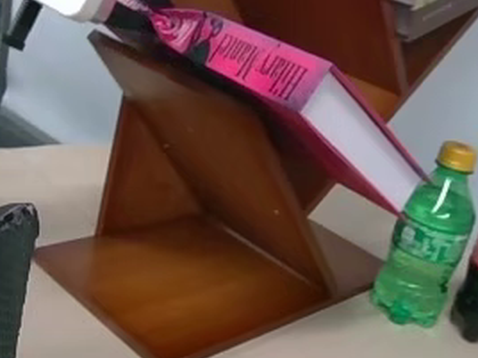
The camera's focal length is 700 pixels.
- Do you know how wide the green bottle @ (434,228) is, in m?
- Something like 0.055m.
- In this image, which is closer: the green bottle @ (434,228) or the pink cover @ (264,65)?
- The pink cover is nearer.
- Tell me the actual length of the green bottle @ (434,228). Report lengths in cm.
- I'd say 15.9cm.
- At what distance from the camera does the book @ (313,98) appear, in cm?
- The camera is 37.5cm from the book @ (313,98).
